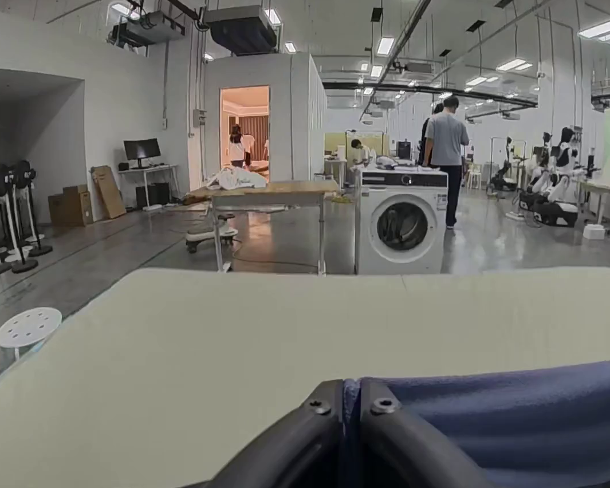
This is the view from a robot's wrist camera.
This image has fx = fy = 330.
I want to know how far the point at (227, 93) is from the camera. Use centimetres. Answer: 676.7 centimetres
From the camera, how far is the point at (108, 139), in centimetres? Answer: 486.9 centimetres
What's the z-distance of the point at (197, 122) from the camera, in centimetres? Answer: 642.5 centimetres
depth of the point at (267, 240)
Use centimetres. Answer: 356.6 centimetres
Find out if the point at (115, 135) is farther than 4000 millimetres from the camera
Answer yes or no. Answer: Yes
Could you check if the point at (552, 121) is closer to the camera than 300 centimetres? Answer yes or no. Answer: No
